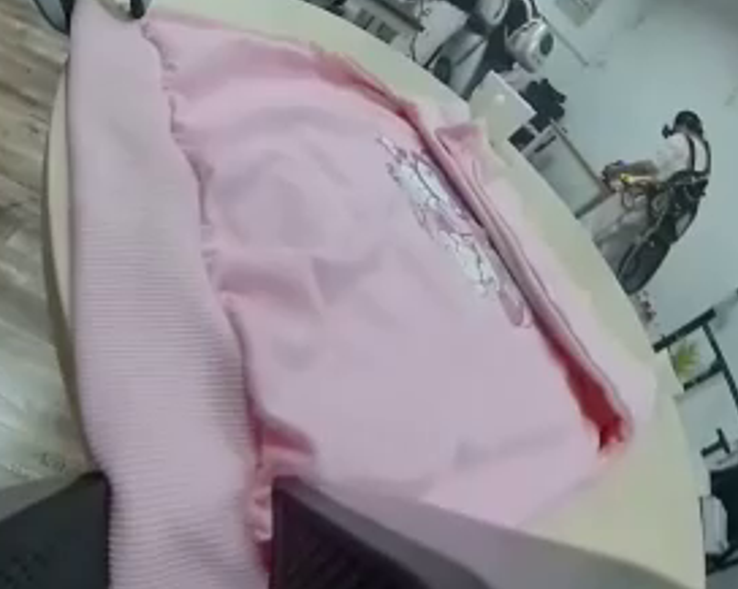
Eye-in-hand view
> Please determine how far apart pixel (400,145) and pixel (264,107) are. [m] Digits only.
0.156
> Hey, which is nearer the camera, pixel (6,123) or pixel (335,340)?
pixel (335,340)
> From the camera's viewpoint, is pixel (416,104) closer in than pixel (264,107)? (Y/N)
N
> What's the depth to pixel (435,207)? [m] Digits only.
0.328
